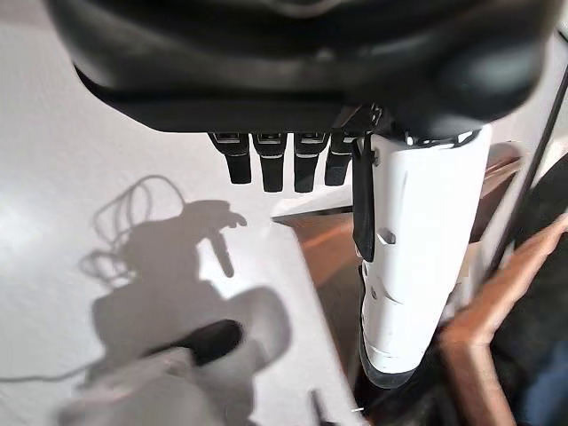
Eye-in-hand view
- What's the as-the-crow-flies distance from pixel (85, 161) to pixel (179, 319)?
[A] 219.8 centimeters [B] 119.8 centimeters [C] 65.2 centimeters [D] 35.5 centimeters
- [D]
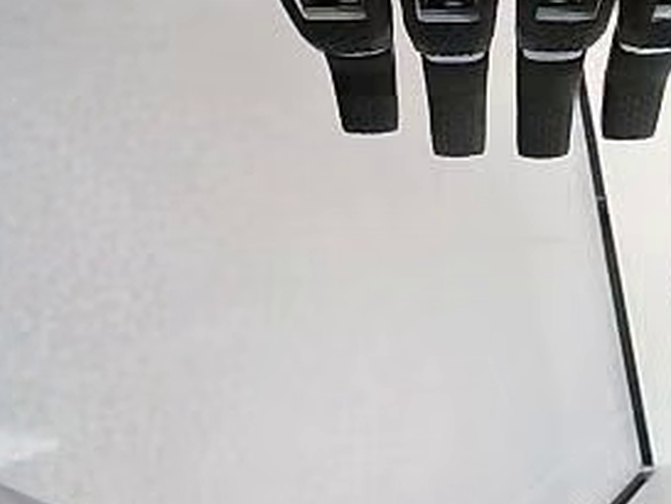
- What's the as-the-crow-flies distance from pixel (291, 397) to pixel (478, 470)?
[A] 35.0 centimeters [B] 56.2 centimeters [C] 21.7 centimeters
- [A]
